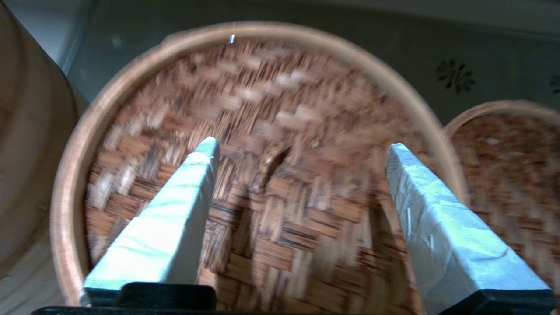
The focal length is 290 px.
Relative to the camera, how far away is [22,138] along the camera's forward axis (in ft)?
0.57

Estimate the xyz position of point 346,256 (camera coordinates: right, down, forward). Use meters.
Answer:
(0.043, 0.061, 0.185)

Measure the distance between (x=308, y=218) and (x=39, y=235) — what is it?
0.648 feet

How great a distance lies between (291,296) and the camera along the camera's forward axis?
17.3cm

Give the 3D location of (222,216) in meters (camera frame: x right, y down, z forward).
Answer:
(-0.038, 0.035, 0.187)

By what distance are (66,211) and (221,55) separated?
0.16 metres

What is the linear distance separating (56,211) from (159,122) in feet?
0.28

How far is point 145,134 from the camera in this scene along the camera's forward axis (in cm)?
20.6

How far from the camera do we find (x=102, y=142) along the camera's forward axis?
0.20 metres

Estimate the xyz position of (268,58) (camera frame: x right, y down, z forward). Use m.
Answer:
(-0.010, -0.087, 0.239)

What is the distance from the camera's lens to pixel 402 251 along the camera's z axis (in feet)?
0.62

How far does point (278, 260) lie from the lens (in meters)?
0.18

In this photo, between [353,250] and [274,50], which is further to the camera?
[274,50]

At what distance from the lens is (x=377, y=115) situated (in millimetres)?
230

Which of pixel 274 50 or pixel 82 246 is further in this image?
pixel 274 50

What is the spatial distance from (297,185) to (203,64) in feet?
0.41

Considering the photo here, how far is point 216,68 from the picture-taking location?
9.08 inches

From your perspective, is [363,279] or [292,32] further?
[292,32]

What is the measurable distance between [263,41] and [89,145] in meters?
0.16

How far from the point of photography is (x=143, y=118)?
0.21 m

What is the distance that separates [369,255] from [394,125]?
10.5 centimetres
